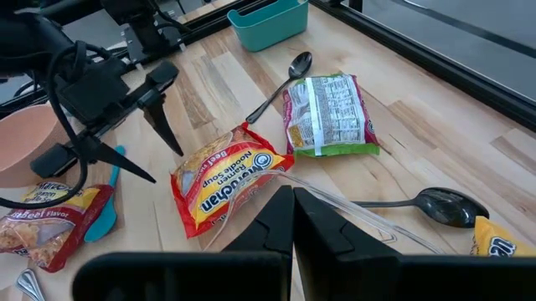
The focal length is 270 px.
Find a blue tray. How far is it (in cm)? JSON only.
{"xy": [276, 22], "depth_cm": 51.6}
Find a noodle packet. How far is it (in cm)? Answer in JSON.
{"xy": [328, 124], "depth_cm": 33.1}
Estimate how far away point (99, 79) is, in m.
0.254
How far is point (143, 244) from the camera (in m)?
0.335
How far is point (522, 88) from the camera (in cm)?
141.9
